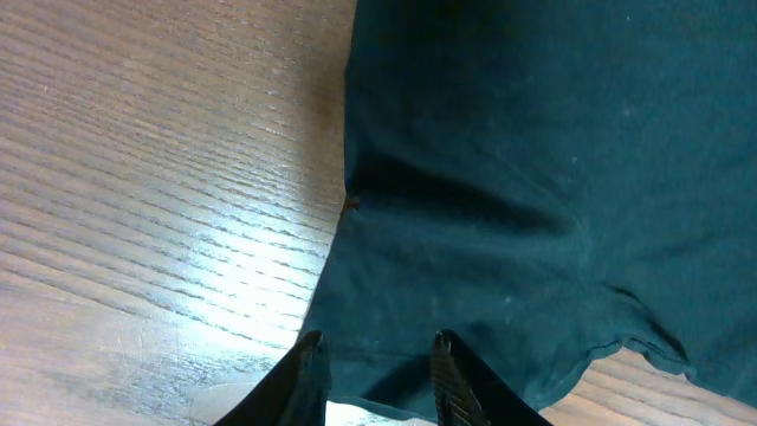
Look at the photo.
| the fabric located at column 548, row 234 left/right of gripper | right |
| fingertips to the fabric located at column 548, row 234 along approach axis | 86 mm |
